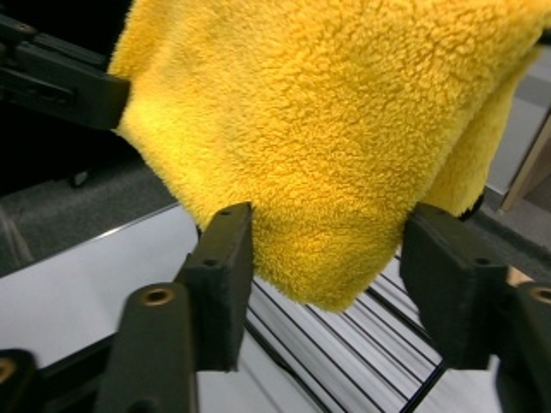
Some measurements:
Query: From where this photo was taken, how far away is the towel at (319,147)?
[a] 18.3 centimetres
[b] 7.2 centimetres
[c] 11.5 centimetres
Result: c
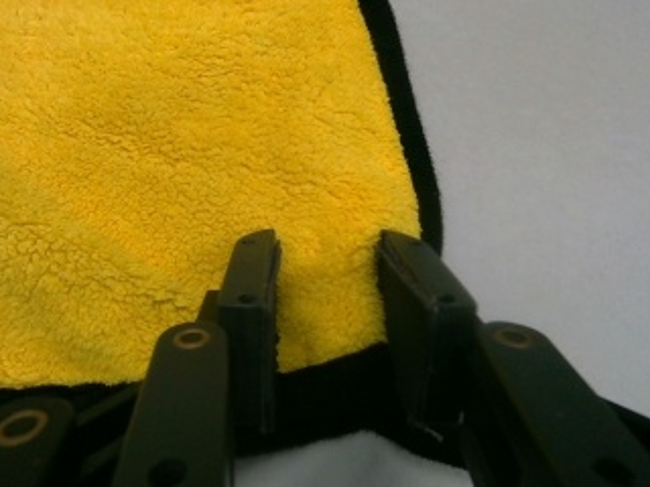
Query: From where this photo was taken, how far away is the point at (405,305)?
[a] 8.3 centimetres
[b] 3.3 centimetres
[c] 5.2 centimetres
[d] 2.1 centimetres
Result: a
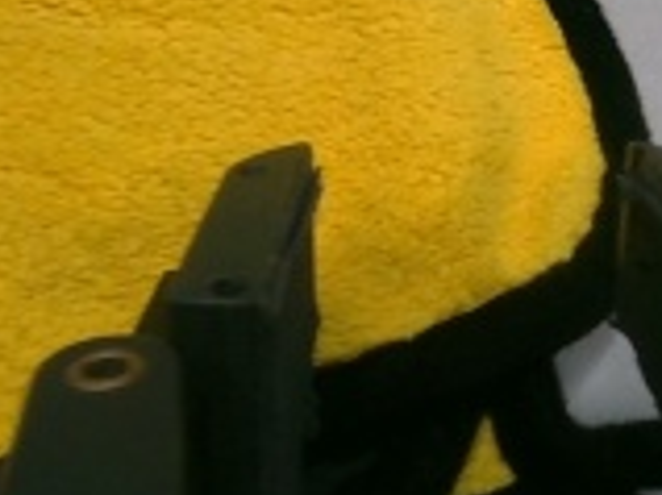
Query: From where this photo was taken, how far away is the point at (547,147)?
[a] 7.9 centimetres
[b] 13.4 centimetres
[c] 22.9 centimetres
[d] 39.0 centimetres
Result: b
